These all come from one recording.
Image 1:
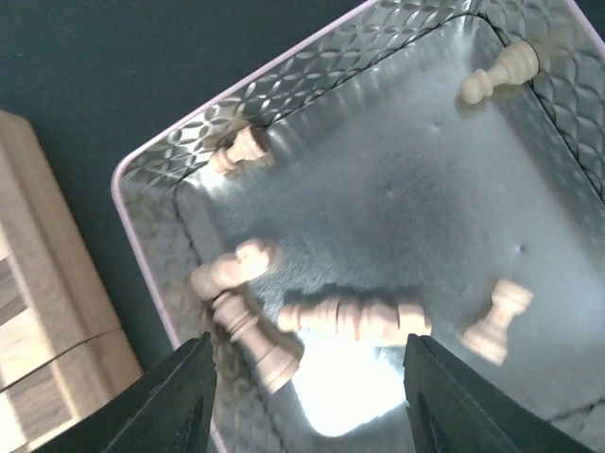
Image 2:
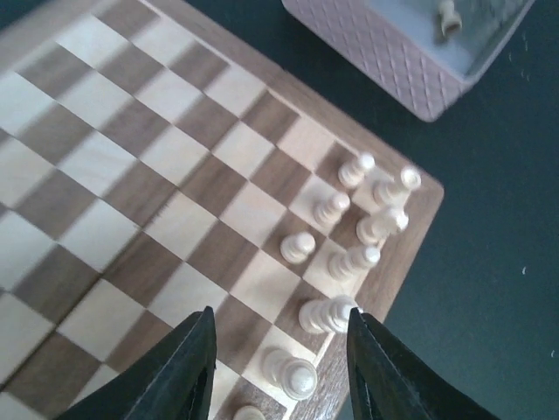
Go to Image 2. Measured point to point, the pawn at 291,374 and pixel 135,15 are 24.1 centimeters apart.
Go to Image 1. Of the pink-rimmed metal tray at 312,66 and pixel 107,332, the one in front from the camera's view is the pink-rimmed metal tray at 312,66.
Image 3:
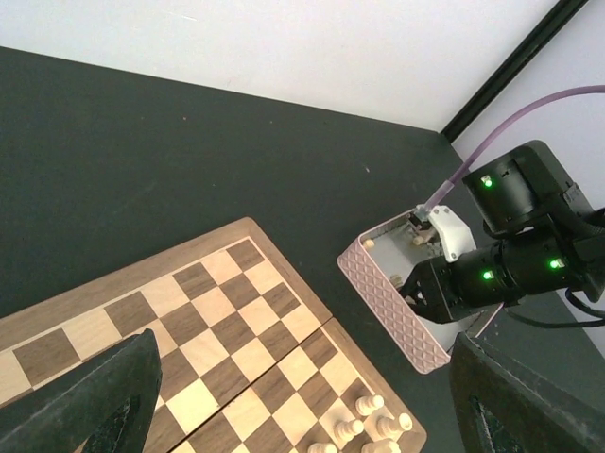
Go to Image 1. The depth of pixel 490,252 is 15.7 centimeters.
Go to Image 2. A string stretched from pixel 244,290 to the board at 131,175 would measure 9.2 centimeters.
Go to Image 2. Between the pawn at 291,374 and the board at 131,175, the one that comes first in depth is the pawn.
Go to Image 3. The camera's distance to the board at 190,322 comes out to 31.5 centimeters.
